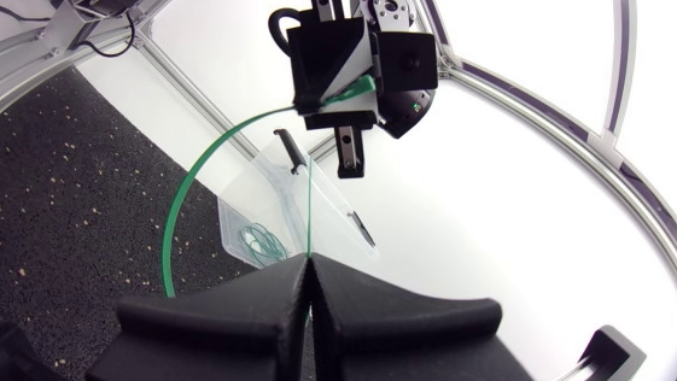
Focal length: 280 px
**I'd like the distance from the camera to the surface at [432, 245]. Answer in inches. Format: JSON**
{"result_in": 24.3}

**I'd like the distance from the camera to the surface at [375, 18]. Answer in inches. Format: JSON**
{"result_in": 8.7}

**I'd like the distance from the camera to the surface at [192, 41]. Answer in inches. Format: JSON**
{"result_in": 23.1}

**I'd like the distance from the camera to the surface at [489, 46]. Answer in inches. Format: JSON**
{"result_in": 25.8}

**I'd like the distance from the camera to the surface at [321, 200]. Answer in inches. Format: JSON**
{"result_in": 14.2}

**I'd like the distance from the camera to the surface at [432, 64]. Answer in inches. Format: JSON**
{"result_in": 7.0}

